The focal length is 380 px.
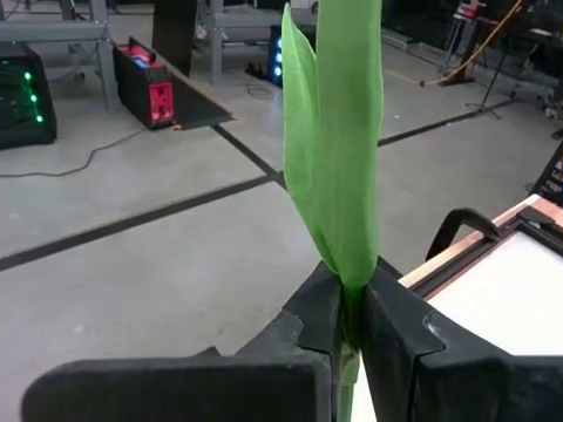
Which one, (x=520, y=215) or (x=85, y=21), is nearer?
(x=520, y=215)

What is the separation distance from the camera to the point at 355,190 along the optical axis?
8.3cm

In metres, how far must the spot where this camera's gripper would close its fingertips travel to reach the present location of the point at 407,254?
1.886

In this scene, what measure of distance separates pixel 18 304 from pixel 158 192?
0.795 m

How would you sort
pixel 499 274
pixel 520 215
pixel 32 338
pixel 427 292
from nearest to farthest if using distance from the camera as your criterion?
pixel 427 292
pixel 499 274
pixel 520 215
pixel 32 338

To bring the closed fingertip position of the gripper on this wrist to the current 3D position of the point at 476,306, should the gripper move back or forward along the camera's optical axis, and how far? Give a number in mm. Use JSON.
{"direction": "forward", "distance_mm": 434}

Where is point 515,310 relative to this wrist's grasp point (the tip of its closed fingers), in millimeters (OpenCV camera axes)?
(337, 131, 437)

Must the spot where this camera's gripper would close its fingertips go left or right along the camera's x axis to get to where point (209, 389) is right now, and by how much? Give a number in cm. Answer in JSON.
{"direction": "left", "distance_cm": 2.6}

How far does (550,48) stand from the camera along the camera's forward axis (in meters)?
3.734

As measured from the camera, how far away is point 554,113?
12.695 ft

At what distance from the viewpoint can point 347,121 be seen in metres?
0.078

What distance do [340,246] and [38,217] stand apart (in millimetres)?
1995

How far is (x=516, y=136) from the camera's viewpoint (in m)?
3.325

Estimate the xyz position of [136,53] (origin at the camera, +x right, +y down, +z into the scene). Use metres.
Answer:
(-0.897, -0.985, 2.451)

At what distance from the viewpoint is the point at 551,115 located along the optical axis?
393.3 cm

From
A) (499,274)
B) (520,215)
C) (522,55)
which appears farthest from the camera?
(522,55)

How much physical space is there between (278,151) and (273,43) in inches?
50.54

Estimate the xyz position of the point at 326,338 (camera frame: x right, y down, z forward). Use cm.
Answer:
(0.8, 2.2, 6.4)

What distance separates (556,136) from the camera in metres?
3.480

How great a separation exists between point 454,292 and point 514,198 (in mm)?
2324

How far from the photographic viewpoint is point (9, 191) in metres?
1.877

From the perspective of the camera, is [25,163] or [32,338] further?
[25,163]

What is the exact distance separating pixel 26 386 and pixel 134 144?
57.77 inches

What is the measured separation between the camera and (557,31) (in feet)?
11.469

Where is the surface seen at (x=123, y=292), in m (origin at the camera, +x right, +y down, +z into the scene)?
(-0.600, 0.313, 1.503)

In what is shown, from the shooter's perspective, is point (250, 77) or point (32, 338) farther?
point (250, 77)

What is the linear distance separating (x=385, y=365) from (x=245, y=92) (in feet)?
10.936
